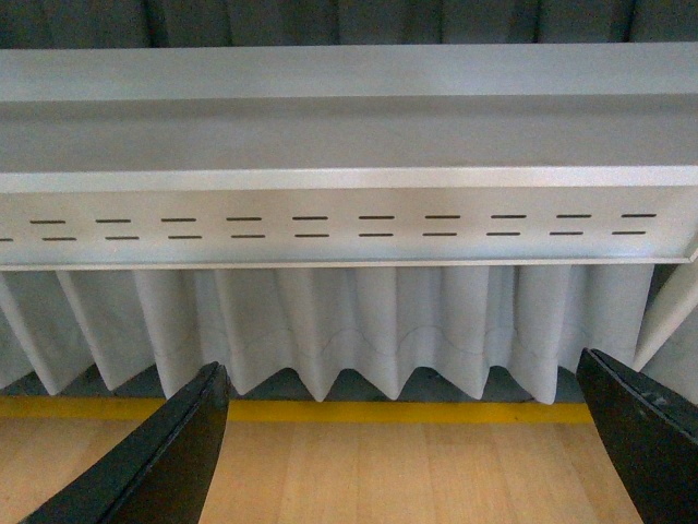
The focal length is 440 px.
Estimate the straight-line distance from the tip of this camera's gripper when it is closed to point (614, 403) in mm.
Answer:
48

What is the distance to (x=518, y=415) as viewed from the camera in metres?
0.763

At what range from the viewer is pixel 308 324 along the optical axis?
0.704 metres

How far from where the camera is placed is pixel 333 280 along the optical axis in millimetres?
700

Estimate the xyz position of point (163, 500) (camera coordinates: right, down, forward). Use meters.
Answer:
(-0.031, 0.039, 0.073)

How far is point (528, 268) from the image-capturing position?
678 millimetres

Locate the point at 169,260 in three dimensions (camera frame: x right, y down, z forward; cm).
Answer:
(-27.1, -1.0, 65.3)

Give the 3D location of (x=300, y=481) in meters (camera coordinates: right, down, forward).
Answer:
(-0.077, 0.339, 0.683)

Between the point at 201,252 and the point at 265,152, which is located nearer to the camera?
the point at 265,152

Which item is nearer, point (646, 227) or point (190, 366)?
point (646, 227)

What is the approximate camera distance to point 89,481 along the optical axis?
66mm

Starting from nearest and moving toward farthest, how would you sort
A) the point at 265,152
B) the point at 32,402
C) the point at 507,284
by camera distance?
1. the point at 265,152
2. the point at 507,284
3. the point at 32,402

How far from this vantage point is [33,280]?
69.8 centimetres

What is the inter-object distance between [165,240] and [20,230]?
0.203m

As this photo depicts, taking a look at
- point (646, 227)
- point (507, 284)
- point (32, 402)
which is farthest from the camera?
point (32, 402)

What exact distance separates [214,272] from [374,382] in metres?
0.328

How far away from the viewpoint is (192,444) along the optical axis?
0.081m

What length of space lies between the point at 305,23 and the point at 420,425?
0.641 meters

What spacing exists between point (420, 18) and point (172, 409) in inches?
20.61

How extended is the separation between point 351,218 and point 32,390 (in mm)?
724

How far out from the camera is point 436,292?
2.392 feet

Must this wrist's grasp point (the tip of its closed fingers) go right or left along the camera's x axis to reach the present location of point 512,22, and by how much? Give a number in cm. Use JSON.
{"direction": "right", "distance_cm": 17.4}

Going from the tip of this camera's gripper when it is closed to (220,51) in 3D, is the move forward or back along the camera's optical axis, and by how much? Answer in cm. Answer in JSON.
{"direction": "forward", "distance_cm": 34.9}

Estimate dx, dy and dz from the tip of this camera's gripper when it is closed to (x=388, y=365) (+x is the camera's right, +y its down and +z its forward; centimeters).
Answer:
(5.5, 13.5, 59.8)

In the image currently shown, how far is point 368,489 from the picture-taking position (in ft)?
2.209

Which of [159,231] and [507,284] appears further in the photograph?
[507,284]

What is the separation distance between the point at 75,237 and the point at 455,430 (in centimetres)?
67.5
